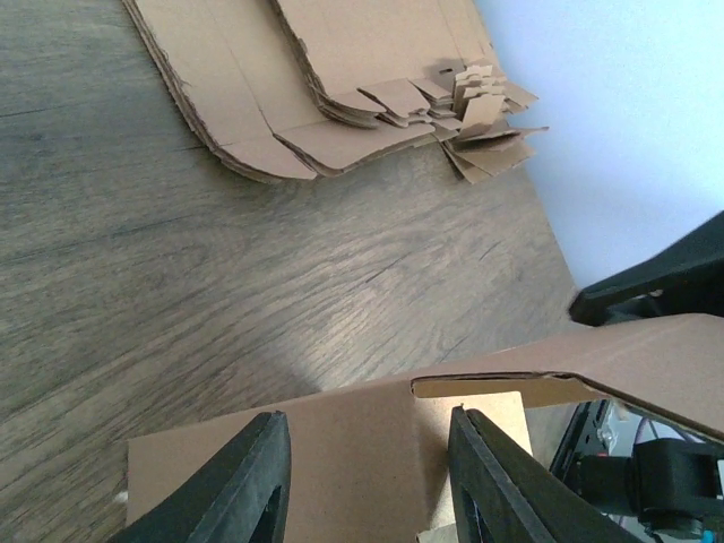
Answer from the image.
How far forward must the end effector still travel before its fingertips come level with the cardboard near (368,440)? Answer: Estimated 1.0 centimetres.
